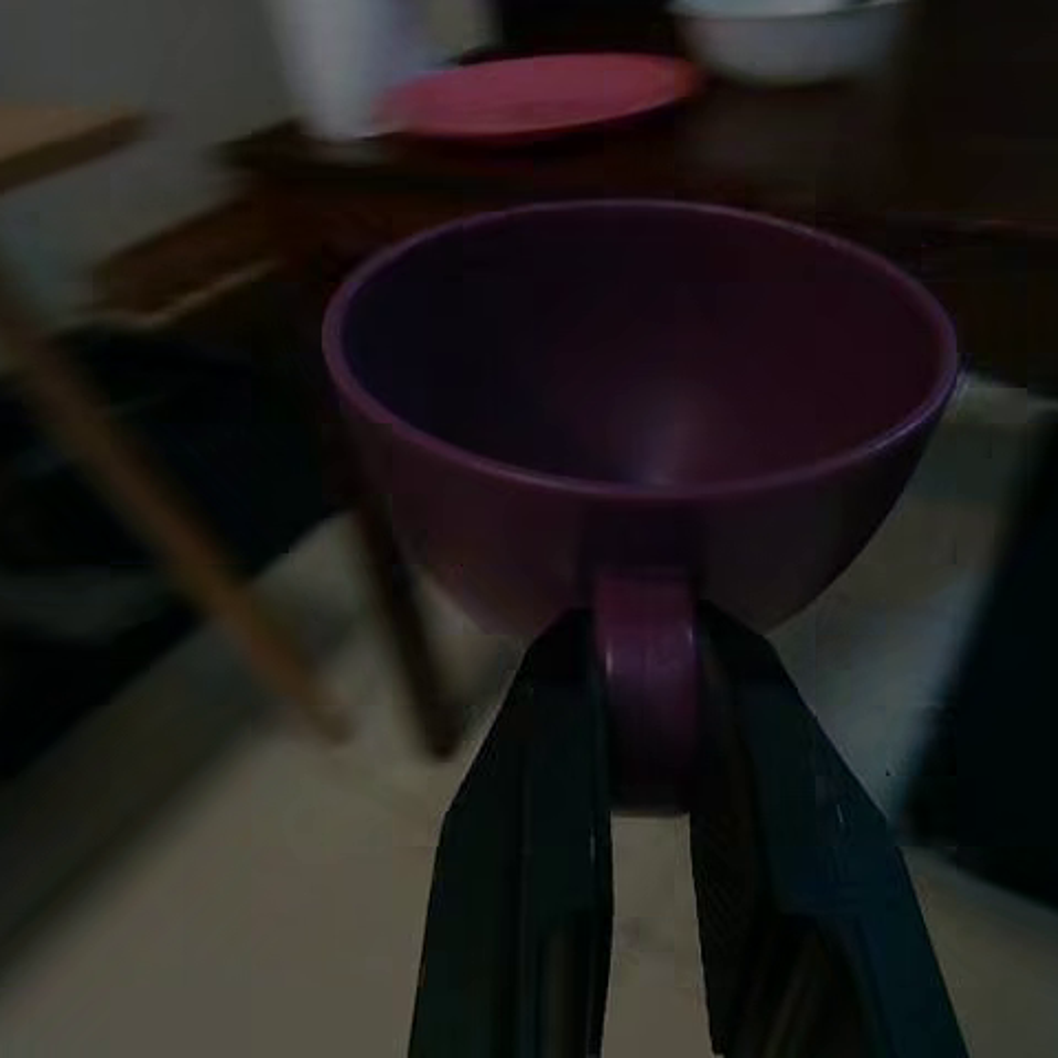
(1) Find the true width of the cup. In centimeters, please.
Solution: 7.8 cm
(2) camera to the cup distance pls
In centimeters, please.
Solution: 17.7 cm
